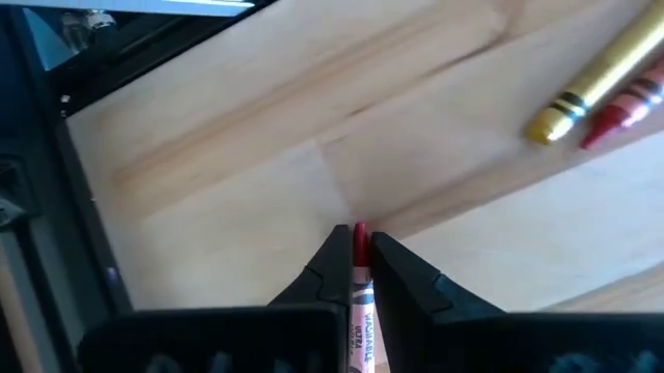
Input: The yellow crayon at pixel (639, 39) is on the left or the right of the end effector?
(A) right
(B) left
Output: (A) right
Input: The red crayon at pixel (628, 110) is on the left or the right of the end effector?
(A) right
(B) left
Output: (A) right
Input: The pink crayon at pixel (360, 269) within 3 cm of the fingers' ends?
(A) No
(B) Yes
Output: (B) Yes
